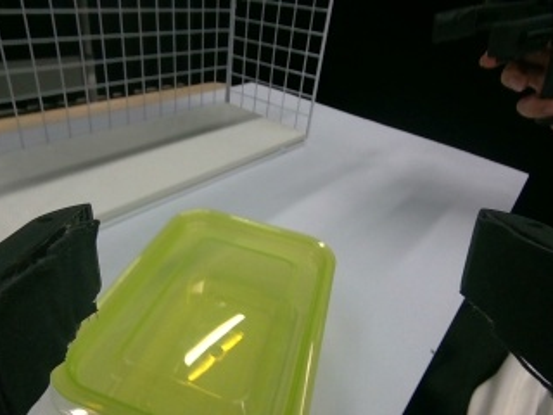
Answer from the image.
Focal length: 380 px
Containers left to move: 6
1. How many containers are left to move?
6 containers
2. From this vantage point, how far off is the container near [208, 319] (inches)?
around 9.6 in
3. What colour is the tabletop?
White or pale grey
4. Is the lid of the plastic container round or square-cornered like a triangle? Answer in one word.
Rectangular
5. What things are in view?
A plastic container with a lid, a wire rack, a table, dark gripper jaws and part of a hand are in view.
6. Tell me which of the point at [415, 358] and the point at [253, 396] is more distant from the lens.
the point at [415, 358]
